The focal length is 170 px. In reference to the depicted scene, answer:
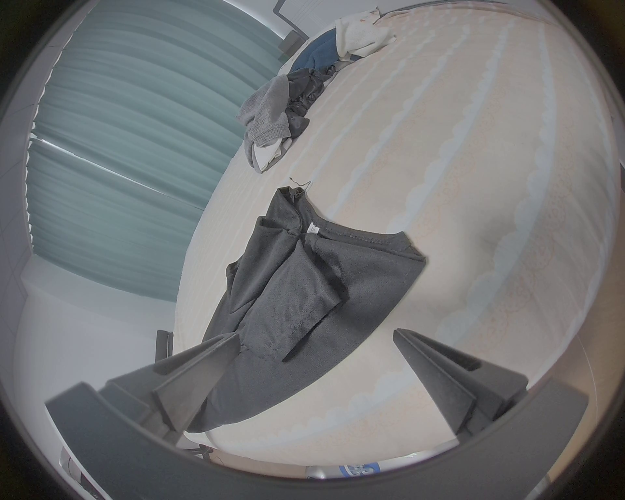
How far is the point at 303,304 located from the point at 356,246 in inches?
2.58

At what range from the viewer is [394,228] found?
0.127 meters

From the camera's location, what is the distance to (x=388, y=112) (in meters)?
0.163

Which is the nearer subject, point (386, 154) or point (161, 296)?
point (386, 154)

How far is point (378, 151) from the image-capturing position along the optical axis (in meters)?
0.160

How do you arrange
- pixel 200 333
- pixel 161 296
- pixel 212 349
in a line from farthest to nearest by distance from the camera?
pixel 161 296 > pixel 200 333 > pixel 212 349

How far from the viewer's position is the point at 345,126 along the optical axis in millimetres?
216

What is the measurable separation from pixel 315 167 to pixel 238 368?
31.2cm

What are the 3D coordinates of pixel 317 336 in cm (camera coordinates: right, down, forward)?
(0.4, 7.3, 13.3)

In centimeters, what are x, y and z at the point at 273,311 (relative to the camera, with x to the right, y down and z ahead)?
(-3.9, 6.2, 16.4)

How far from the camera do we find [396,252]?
112 millimetres

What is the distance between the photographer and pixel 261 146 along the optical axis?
325 mm

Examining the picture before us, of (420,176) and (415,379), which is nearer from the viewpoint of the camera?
(415,379)

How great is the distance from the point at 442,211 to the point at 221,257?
469 mm

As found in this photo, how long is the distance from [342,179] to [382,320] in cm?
15.4

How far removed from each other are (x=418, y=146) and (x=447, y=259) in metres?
0.109

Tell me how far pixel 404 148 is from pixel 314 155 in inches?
5.89

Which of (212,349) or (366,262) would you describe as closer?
(212,349)

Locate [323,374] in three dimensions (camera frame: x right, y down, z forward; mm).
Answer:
(10, 104, 122)

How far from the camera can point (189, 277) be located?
77.4cm

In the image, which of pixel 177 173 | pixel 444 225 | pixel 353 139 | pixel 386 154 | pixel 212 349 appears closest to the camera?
pixel 212 349

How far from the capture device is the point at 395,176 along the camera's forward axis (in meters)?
0.138

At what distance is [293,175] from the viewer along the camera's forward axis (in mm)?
273
